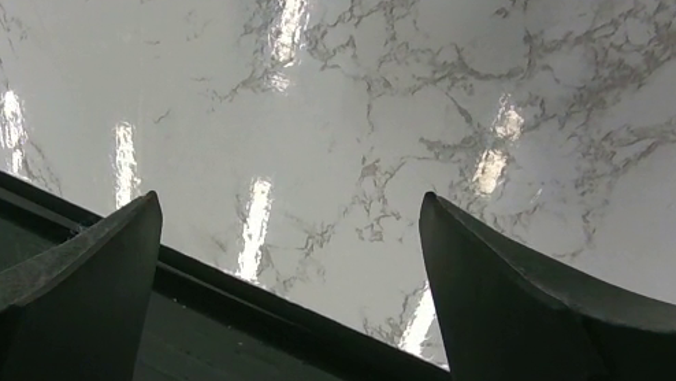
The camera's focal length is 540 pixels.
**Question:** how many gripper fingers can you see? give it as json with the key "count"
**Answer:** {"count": 2}

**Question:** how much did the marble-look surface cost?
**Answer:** can't tell from the photo

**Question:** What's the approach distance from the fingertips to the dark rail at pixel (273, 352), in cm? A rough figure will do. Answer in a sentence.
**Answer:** The forward offset of the dark rail at pixel (273, 352) from the gripper's fingertips along the gripper's pointing direction is 2 cm.

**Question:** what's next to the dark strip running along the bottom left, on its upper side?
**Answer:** a shiny white marbled surface

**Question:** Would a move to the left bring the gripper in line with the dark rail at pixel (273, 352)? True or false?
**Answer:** true

